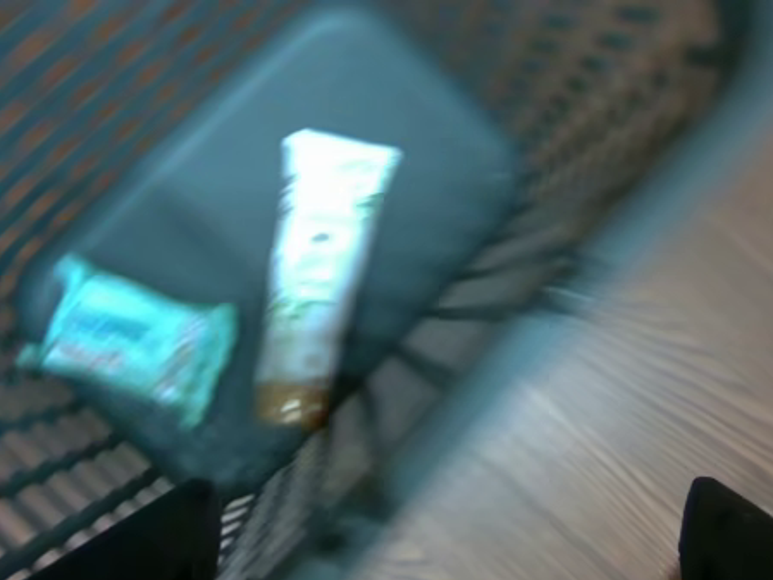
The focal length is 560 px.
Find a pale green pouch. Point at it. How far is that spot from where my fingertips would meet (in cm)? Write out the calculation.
Where the fingertips would meet: at (434, 509), depth ≈ 9.5 cm
Pale green pouch: at (142, 343), depth ≈ 38.2 cm
Forward = object depth − fingertip depth = 38.2 − 9.5 = 28.7 cm
Right of the fingertips ≈ -20.4 cm
Down from the fingertips ≈ -1.2 cm
Total distance = √(forward² + right² + down²) = √(28.7² + (-20.4)² + (-1.2)²) = 35.2 cm
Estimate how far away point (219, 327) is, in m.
0.396
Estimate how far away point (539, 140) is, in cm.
39.4
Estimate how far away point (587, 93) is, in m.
0.317
